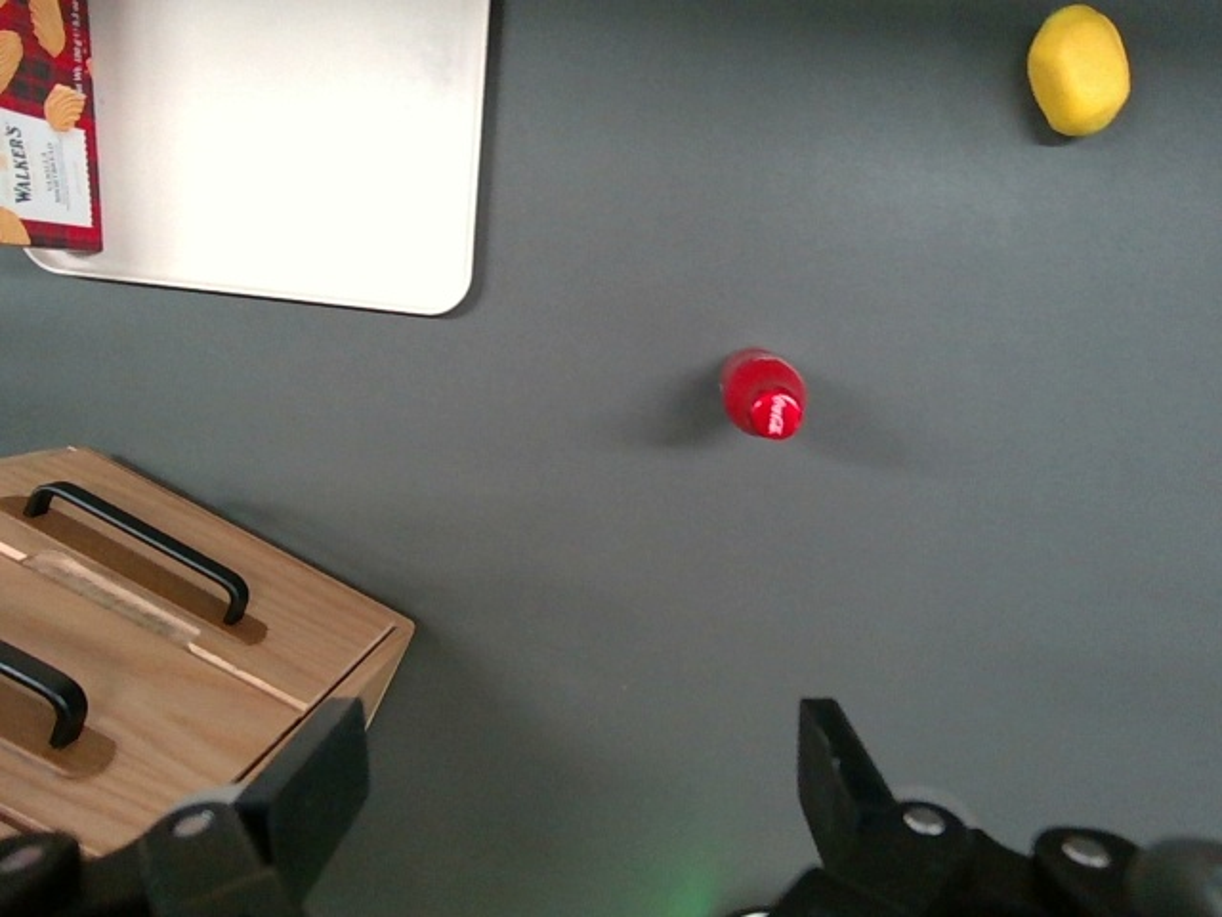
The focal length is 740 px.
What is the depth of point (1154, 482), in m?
0.57
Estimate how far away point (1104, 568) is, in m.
0.59
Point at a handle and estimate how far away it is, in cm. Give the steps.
Pixel: (31, 673)
Endpoints: (17, 648), (79, 734)
Apparent span = sqrt((79 - 17)^2 + (734 - 648)^2) = 106 px
Actual span: about 5.5 cm
Depth = focal length * actual span / apparent span = 740 * 5.5 / 106 = 38.4 cm
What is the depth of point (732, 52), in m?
0.53
